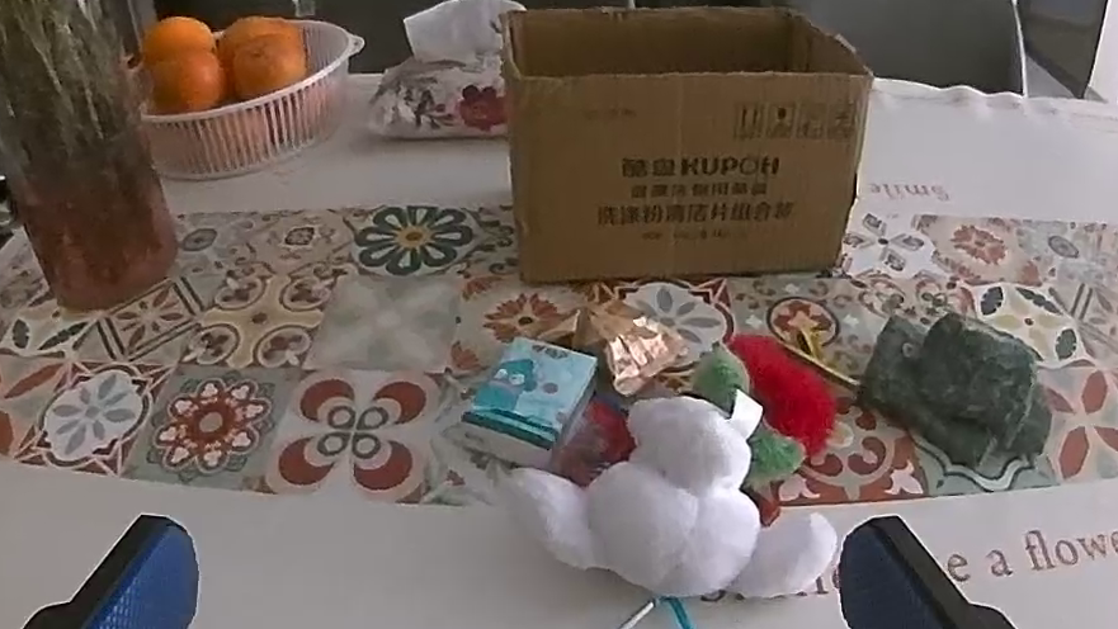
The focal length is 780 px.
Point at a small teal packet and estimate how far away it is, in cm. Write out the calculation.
Position in the image: (529, 398)
Edge pixels: (499, 461), (556, 346)
Span in pixels = sqrt((556 - 499)^2 + (461 - 346)^2) = 128 px
Physical span ≈ 7.4 cm
Depth = focal length * physical span / span in pixels = 780 * 7.4 / 128 = 45.1 cm
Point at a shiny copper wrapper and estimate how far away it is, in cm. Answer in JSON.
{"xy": [630, 344], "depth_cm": 45.4}
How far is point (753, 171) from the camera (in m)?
0.485
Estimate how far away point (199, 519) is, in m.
0.394
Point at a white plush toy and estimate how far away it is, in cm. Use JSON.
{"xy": [674, 512], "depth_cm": 32.1}
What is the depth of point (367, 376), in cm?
48.0
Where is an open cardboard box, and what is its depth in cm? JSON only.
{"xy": [680, 145], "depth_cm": 47.2}
